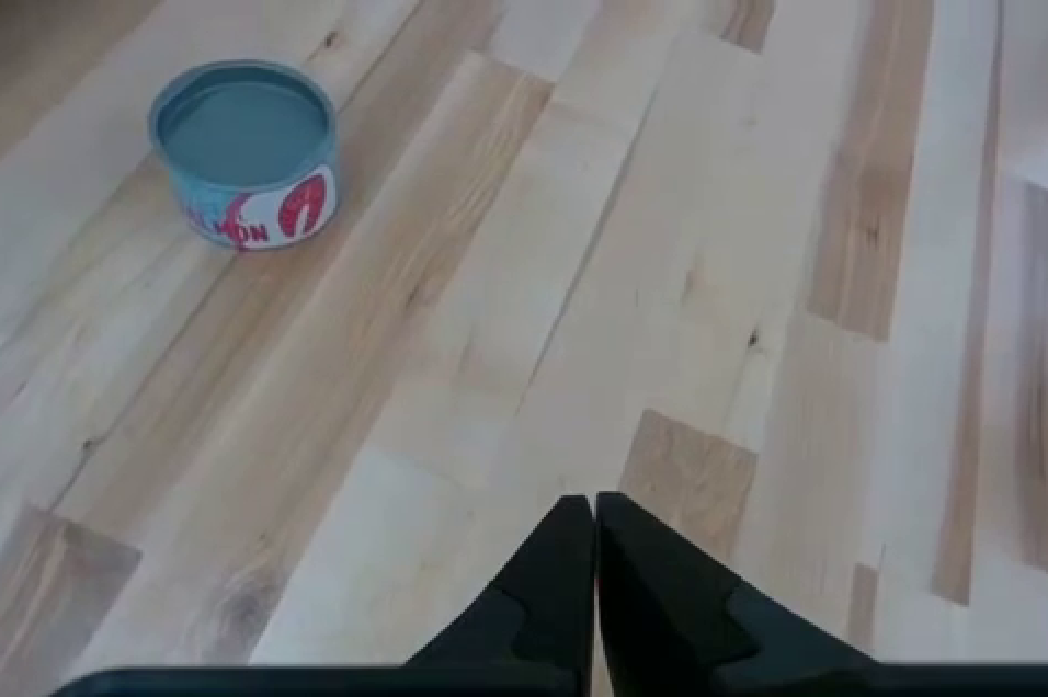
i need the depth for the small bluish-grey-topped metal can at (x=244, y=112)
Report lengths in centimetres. It's 26.4 cm away.
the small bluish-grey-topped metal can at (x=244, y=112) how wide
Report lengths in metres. I'd estimate 0.059 m.
